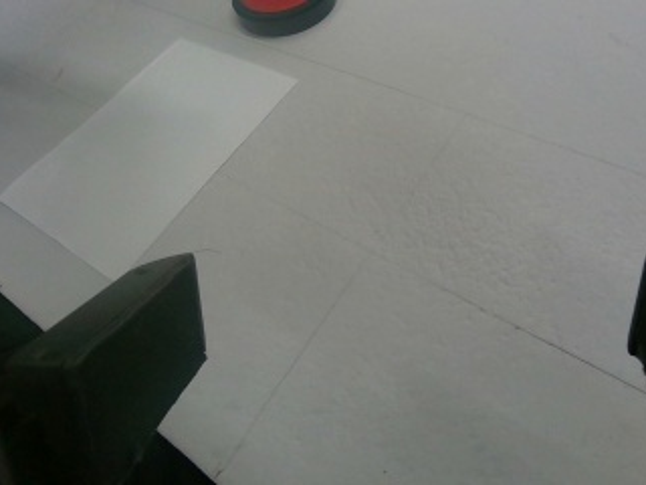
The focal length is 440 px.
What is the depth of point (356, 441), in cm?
16.1
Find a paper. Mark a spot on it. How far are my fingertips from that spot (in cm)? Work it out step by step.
Where the fingertips would meet: at (409, 267), depth ≈ 11.2 cm
Paper: at (110, 186), depth ≈ 23.8 cm
Forward = object depth - fingertip depth = 23.8 - 11.2 = 12.6 cm
Right of the fingertips ≈ -15.3 cm
Down from the fingertips ≈ -3.6 cm
Total distance = sqrt(forward^2 + right^2 + down^2) = sqrt(12.6^2 + (-15.3)^2 + (-3.6)^2) = 20.1 cm
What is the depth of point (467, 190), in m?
0.205
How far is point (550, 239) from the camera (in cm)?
18.8
